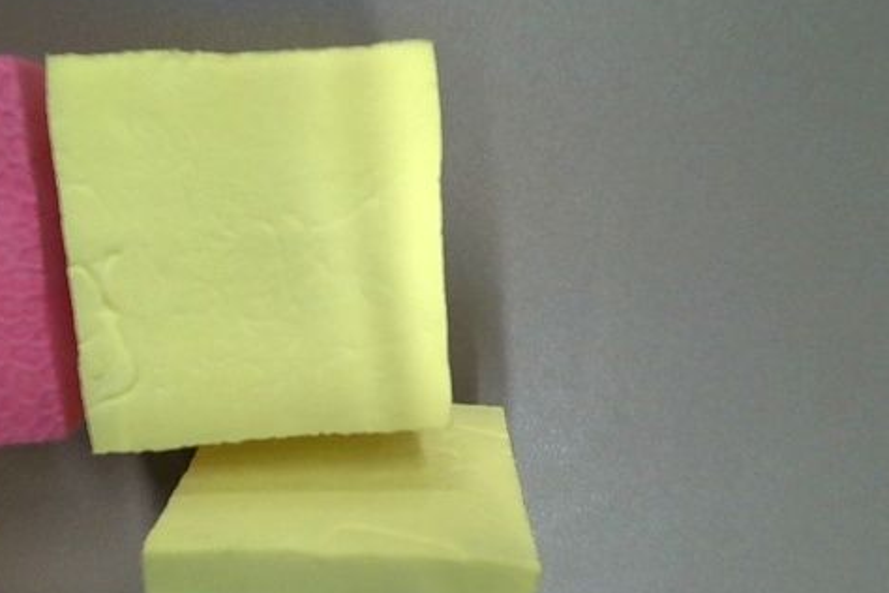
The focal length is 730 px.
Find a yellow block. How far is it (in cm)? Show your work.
Pixel: (250, 196)
Edges: (241, 54), (259, 437)
Span in the image = √((259 − 241)² + (437 − 54)²) = 383 px
Actual span ≈ 6.1 cm
Distance from the camera = focal length × actual span ÷ span in the image = 730 × 6.1 ÷ 383 = 11.6 cm
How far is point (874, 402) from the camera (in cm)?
18.8
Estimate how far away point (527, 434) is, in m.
0.19
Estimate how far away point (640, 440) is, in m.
0.19
